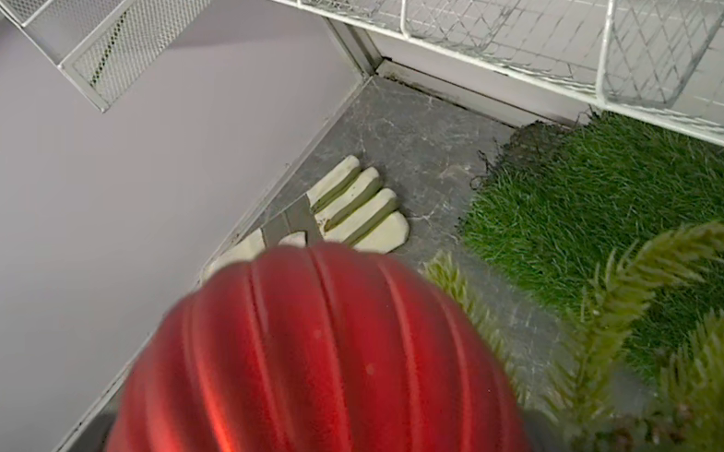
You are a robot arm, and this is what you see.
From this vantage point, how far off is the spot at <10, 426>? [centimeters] 73.5 cm or so.
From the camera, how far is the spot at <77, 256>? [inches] Roughly 27.8 in.
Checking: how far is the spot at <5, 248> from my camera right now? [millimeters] Approximately 652 mm.
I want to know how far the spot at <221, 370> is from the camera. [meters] That's 0.072 m.
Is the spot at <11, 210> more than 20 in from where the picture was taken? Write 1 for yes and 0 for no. 1
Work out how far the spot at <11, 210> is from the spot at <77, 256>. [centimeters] Straight line: 9.4 cm.
